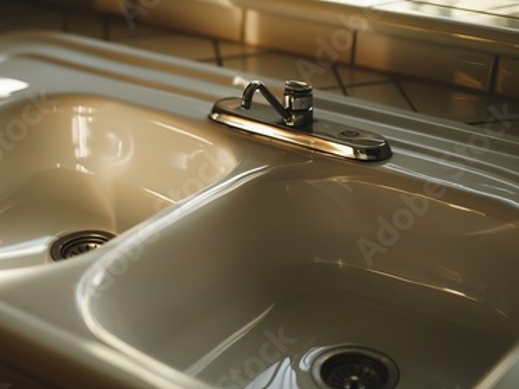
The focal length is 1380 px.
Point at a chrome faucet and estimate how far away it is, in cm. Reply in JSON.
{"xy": [297, 122], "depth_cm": 193.3}
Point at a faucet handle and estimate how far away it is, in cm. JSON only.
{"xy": [298, 103], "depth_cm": 192.7}
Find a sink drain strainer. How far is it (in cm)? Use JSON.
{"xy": [78, 243], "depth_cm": 206.2}
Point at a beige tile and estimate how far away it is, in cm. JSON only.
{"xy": [423, 60], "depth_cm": 216.5}
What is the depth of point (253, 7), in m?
2.312
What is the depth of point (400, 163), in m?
1.873
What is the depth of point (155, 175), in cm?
205.0
